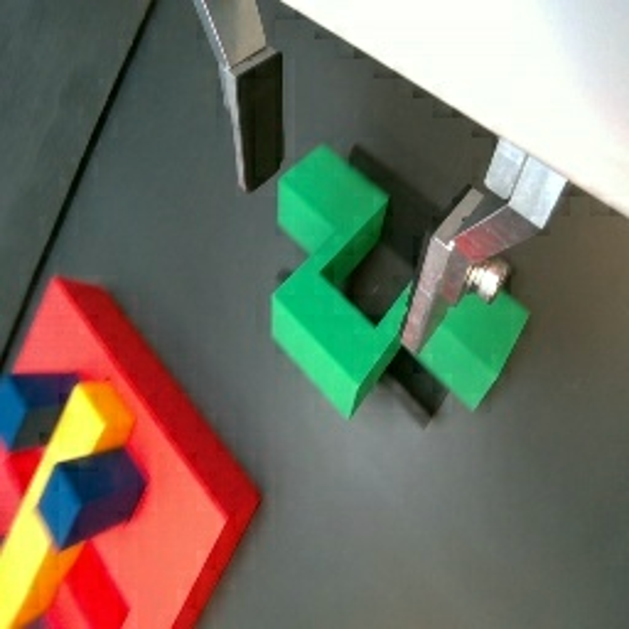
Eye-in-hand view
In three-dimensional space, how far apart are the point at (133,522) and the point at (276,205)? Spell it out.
nine inches
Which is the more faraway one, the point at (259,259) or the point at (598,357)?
the point at (259,259)
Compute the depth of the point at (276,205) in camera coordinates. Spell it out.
thirteen inches
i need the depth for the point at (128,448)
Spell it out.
twelve inches
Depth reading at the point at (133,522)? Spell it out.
eleven inches
